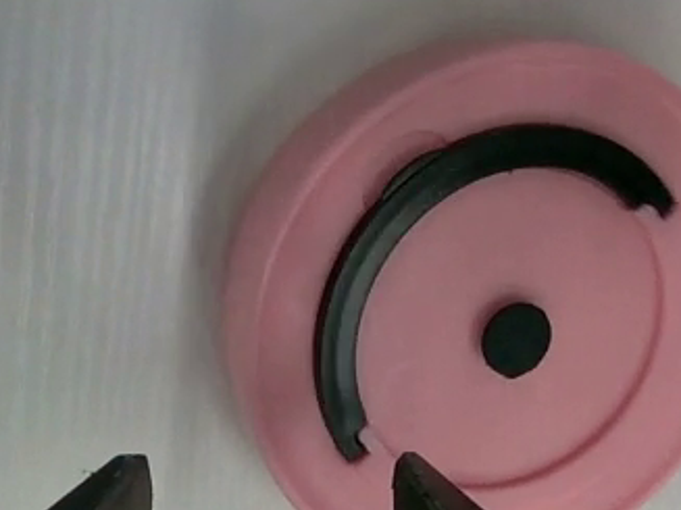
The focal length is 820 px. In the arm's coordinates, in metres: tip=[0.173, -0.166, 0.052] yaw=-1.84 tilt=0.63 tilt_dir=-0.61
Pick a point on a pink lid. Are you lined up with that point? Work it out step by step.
Pink lid: pixel (563, 446)
Where the gripper would land if lowered vertically: (236, 422)
Error right in the picture ≈ 0.078 m
Error up in the picture ≈ -0.013 m
Picture right, in the arm's axes = (cos(yaw), sin(yaw)) = (cos(-1.84), sin(-1.84)) = (-0.266, -0.964)
Picture up, in the arm's axes = (-sin(yaw), cos(yaw)) = (0.964, -0.266)
Move = error right * picture right + error up * picture up = 0.078 * (-0.266, -0.964) + (-0.013) * (0.964, -0.266) = (-0.033, -0.072) m
Goal = tip + move = (0.173, -0.166) + (-0.033, -0.072) = (0.140, -0.238) m
Length of the move = sqrt((-0.033)^2 + (-0.072)^2) = 0.079 m
Lined up (within 0.02 m)? 0.079 >= 0.02, so no
